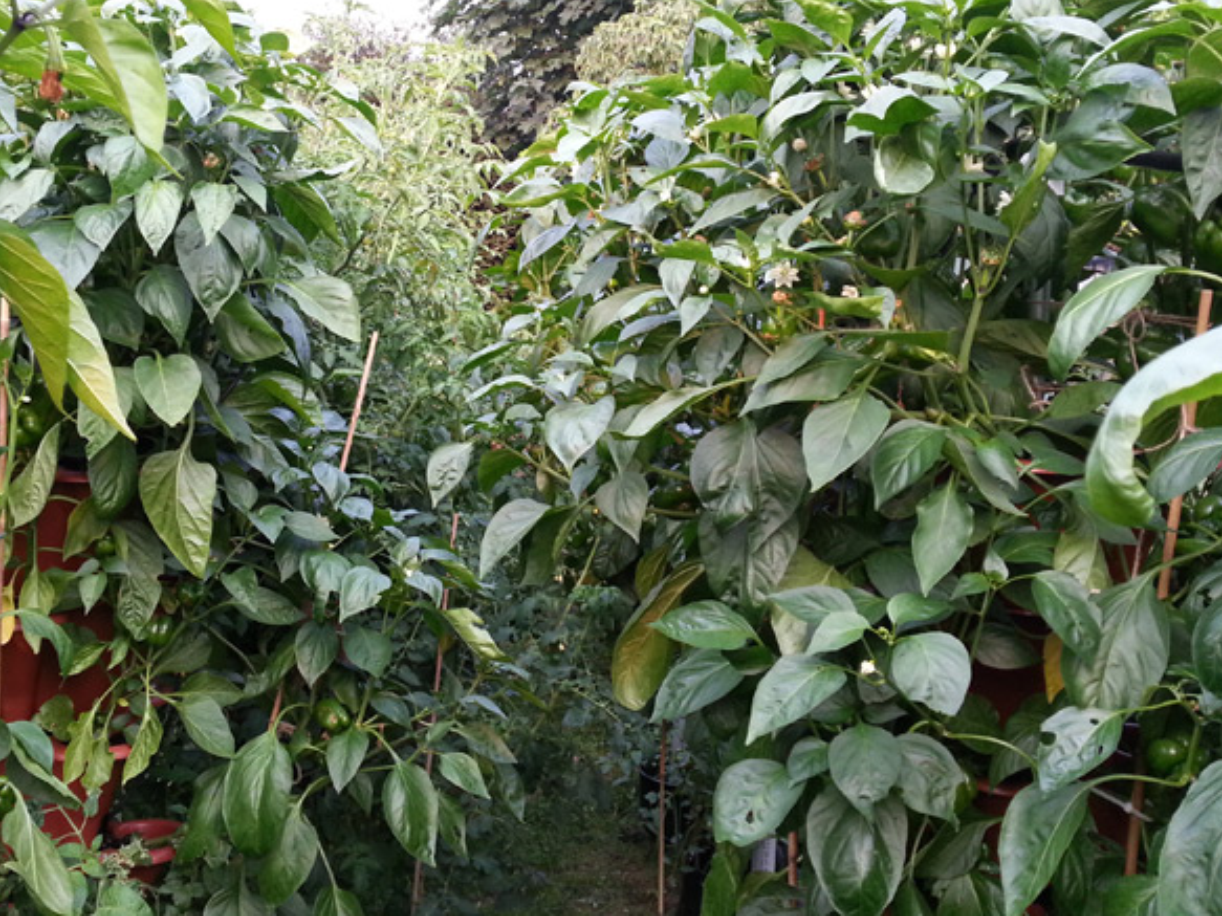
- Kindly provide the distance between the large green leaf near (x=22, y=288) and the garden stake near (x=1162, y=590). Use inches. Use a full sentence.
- Between the large green leaf near (x=22, y=288) and the garden stake near (x=1162, y=590), the distance is 40.6 inches.
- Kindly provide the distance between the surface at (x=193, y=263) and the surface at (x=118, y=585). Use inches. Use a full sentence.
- Between the surface at (x=193, y=263) and the surface at (x=118, y=585), the distance is 16.5 inches.
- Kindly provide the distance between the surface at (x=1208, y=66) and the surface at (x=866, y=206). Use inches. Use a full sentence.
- Between the surface at (x=1208, y=66) and the surface at (x=866, y=206), the distance is 14.0 inches.
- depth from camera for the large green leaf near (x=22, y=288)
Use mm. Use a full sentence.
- The depth of the large green leaf near (x=22, y=288) is 910 millimetres.
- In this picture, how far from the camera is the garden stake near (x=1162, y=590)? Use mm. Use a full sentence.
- The z-distance from the camera to the garden stake near (x=1162, y=590) is 1397 millimetres.
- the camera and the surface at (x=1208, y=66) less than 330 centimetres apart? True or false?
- true
